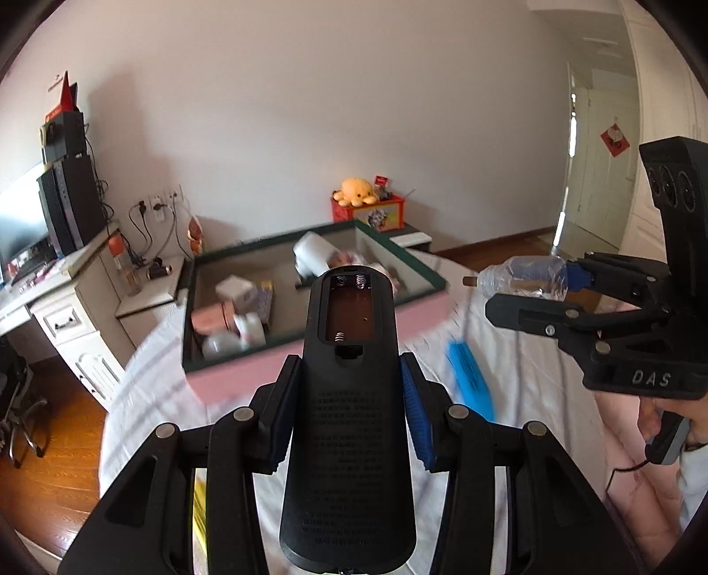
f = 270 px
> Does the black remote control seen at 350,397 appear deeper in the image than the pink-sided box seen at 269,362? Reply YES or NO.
NO
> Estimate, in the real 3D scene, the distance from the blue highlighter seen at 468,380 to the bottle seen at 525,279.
Estimated: 11.9 cm.
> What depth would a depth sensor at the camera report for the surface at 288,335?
Approximately 22.9 cm.
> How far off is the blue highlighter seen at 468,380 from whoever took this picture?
22.6 cm, roughly.
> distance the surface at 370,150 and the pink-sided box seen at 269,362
I get 136.4 cm.
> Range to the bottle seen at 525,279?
Estimated at 14.9 cm.
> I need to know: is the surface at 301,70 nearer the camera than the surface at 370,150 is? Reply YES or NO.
YES
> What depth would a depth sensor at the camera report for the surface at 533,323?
The surface at 533,323 sits about 10.6 cm away.
